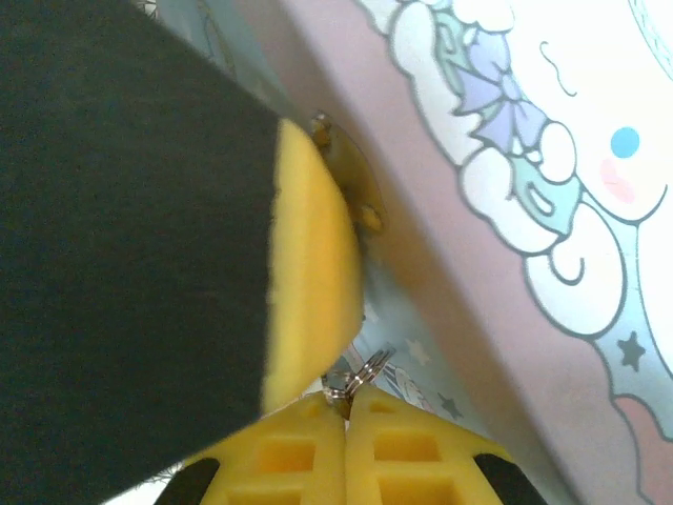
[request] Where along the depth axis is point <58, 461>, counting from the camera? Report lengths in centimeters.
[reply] 3.3 cm.
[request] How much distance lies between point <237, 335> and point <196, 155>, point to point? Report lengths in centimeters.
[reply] 1.9 cm.
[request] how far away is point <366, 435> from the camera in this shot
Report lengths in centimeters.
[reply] 7.0 cm.
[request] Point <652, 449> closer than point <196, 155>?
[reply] No.
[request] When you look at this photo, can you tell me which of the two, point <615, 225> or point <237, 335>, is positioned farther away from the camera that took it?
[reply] Point <615, 225>.
